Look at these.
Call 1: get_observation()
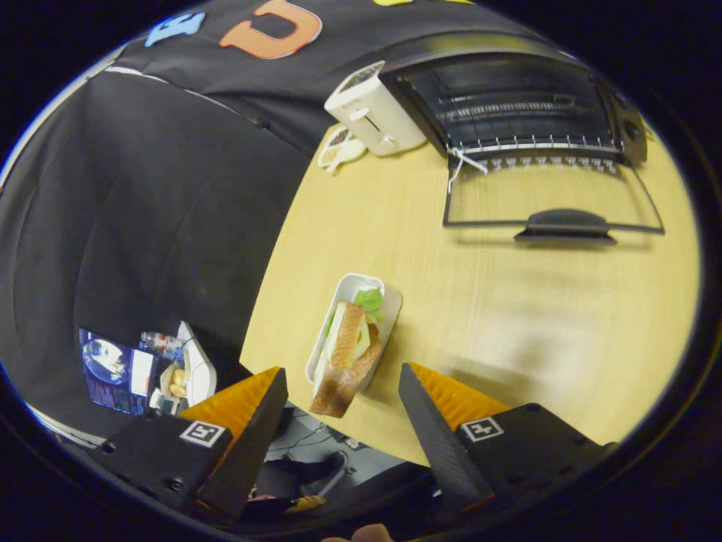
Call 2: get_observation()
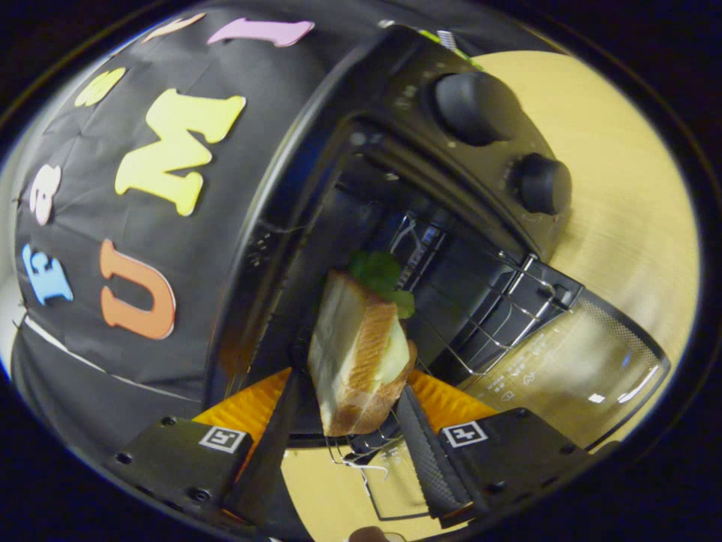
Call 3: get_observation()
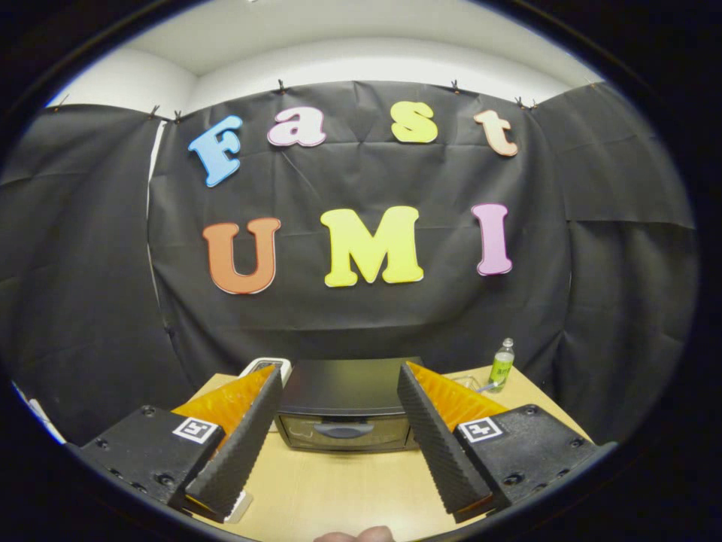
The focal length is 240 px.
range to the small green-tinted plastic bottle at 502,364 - 57 cm
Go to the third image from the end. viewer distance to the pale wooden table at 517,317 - 21 cm
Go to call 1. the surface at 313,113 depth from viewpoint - 66 cm
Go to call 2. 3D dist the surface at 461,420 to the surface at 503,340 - 12 cm
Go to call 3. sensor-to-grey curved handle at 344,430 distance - 35 cm
